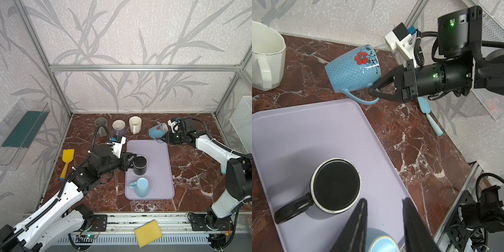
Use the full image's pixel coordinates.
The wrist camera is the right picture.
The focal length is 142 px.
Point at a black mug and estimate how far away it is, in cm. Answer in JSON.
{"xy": [335, 185], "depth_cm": 22.5}
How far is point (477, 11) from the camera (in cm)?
22.1
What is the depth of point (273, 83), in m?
0.320
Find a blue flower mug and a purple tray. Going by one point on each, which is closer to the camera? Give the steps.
Blue flower mug: pixel (352, 70), depth ≈ 28.0 cm
Purple tray: pixel (306, 130), depth ≈ 33.6 cm
Comparison: 28.0 < 33.6
Closer: blue flower mug
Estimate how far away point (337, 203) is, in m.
0.213
